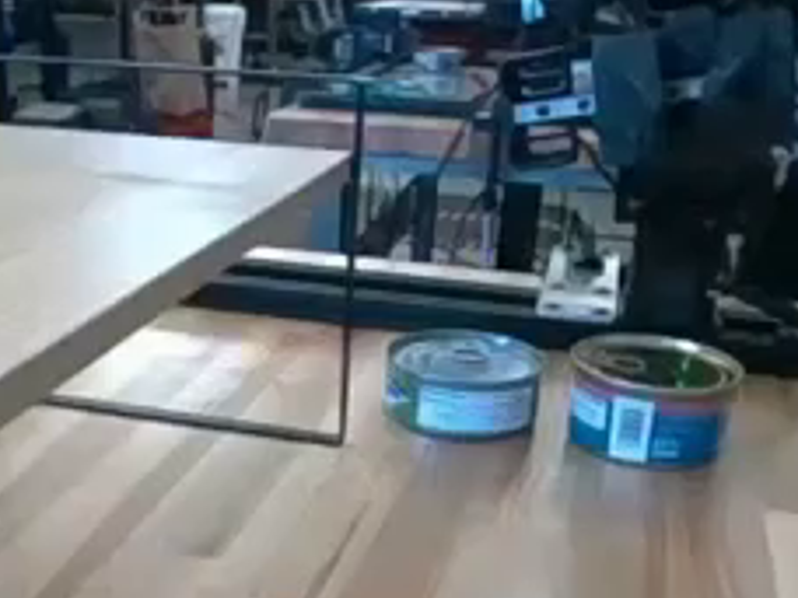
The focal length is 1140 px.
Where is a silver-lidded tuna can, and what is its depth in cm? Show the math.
Position in the image: (456, 372)
Opposite edges: (386, 386), (537, 386)
Span in the image = 537 - 386 = 151 px
True span: about 7.9 cm
Depth = focal length * true span / span in the image = 1140 * 7.9 / 151 = 59.6 cm
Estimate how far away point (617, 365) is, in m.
0.602
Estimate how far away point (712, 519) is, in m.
0.515
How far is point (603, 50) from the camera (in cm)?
53.8
